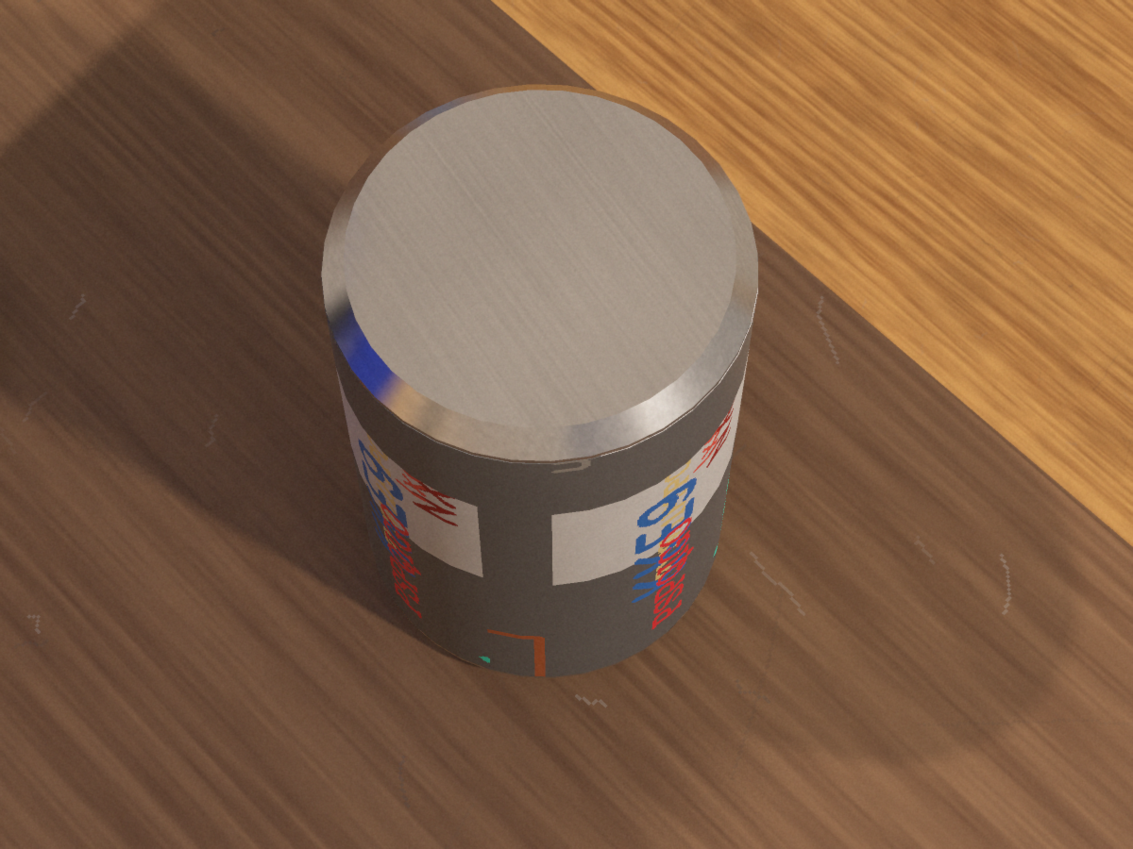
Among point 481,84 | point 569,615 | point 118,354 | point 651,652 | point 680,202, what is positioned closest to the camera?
point 680,202

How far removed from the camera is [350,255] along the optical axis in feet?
1.231

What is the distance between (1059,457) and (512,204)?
1029 mm

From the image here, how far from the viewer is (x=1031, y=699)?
0.456 m

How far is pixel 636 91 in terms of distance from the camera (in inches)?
58.21

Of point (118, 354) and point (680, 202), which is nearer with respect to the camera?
point (680, 202)

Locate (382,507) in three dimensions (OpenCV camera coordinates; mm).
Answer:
(-34, 15, 414)

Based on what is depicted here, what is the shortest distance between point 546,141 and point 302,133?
145mm

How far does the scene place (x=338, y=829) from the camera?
444 millimetres

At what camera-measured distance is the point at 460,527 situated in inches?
15.48

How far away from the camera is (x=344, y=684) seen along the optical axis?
1.501 feet

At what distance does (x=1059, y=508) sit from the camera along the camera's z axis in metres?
0.475

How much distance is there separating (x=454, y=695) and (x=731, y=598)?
0.200 feet

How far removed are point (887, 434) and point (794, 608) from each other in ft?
0.151

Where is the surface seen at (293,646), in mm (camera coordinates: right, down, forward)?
(-56, 46, 461)

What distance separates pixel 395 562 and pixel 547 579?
4.1cm

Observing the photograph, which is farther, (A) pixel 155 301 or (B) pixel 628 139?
(A) pixel 155 301

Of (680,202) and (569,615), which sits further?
(569,615)

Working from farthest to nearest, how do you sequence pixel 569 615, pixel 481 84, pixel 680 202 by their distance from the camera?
pixel 481 84 → pixel 569 615 → pixel 680 202

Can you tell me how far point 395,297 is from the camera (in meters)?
0.371

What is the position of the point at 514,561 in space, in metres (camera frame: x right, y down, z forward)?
(-0.009, 0.025, 0.400)

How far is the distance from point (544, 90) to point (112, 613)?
152 mm

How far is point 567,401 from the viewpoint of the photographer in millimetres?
363
